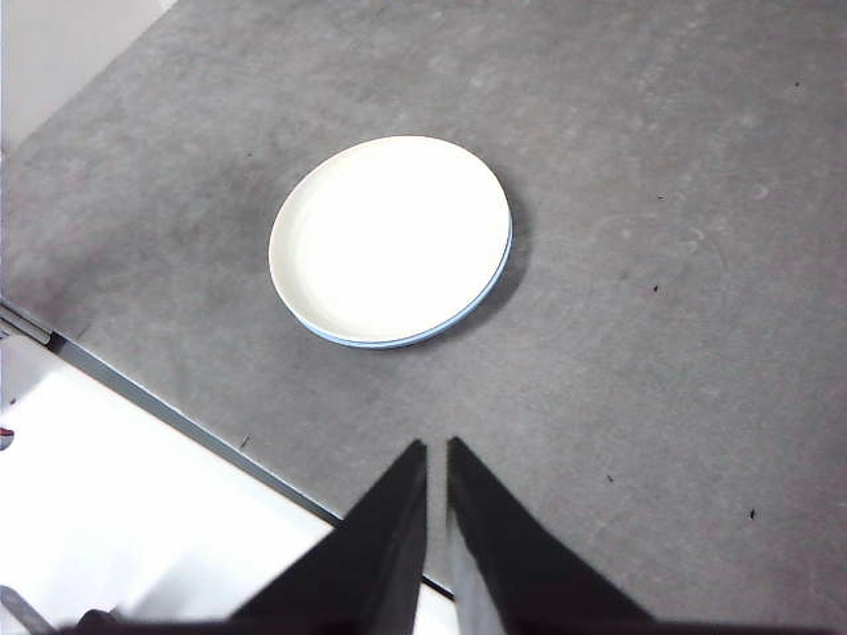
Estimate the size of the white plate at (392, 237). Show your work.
Real size ~ 19.9 cm
Edges: (280, 296), (500, 186)
Size in the image = sqrt((500 - 280)**2 + (296 - 186)**2) = 246 px
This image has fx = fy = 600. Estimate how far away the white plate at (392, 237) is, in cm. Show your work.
Depth = focal length * real size / size in the image = 600 * 19.9 / 246 = 48.5 cm
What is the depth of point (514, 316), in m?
0.457
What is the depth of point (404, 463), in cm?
10.8
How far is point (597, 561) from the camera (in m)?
0.359
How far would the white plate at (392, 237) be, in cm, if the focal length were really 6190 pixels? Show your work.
Depth = focal length * real size / size in the image = 6190 * 19.9 / 246 = 500.7 cm
